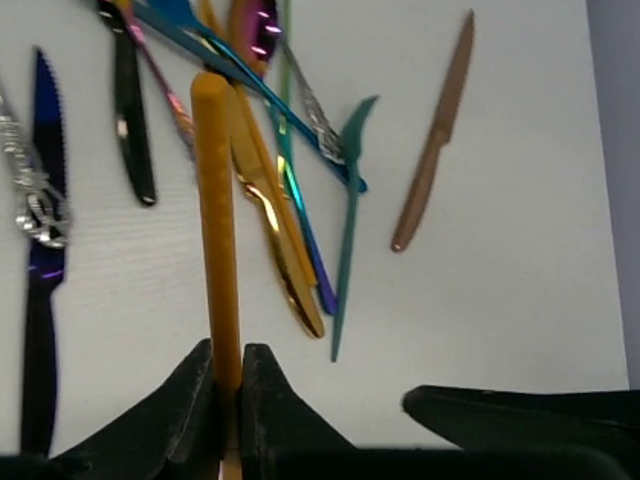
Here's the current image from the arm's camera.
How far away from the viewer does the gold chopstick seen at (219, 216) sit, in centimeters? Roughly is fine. Along the camera's viewing axis, the gold chopstick seen at (219, 216) is 10 cm out.
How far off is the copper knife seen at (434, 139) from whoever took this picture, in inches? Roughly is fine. The estimated depth of the copper knife seen at (434, 139) from the camera is 18 in.
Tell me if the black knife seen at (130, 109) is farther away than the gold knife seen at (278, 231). no
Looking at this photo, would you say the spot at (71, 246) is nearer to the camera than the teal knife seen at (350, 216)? yes
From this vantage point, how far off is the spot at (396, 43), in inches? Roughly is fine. From the viewpoint of this photo, the spot at (396, 43) is 18 in away.
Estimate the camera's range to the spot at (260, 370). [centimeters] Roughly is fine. The camera sees the spot at (260, 370) at a depth of 12 cm.
